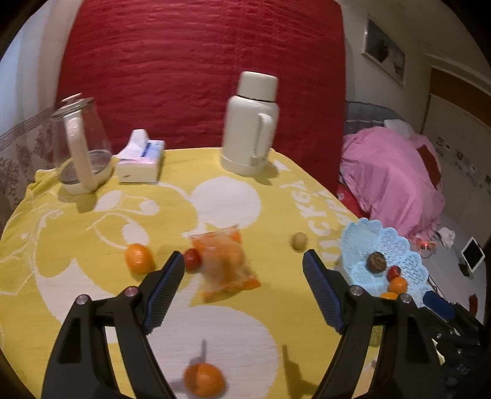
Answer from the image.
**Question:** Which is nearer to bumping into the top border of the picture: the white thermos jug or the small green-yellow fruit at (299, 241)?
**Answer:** The white thermos jug.

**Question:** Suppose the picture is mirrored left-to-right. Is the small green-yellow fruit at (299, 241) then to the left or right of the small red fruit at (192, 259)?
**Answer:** Left.

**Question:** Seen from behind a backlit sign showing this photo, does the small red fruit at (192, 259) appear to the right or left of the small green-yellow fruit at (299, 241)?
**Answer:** Right.

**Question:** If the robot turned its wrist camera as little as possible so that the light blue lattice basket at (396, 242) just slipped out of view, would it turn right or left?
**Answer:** Left.

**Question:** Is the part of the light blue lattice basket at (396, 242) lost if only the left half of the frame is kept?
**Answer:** Yes.

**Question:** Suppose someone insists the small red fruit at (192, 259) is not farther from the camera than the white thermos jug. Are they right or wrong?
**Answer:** Right.

